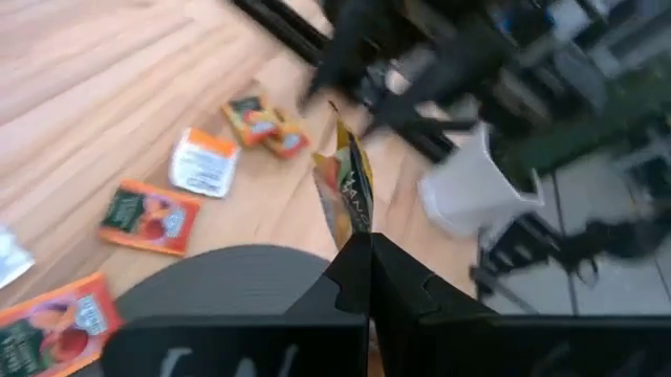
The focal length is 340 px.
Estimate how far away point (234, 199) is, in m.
0.388
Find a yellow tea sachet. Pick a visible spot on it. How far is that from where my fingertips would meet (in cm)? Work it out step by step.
Where the fingertips would meet: at (369, 250), depth ≈ 11.0 cm
Yellow tea sachet: at (341, 172), depth ≈ 12.4 cm
Ahead = object depth - fingertip depth = 12.4 - 11.0 = 1.4 cm
Right of the fingertips ≈ -0.9 cm
Down from the fingertips ≈ -2.6 cm
Total distance = √(ahead² + right² + down²) = √(1.4² + (-0.9)² + (-2.6)²) = 3.1 cm
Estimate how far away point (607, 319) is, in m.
0.035
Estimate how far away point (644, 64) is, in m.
0.361
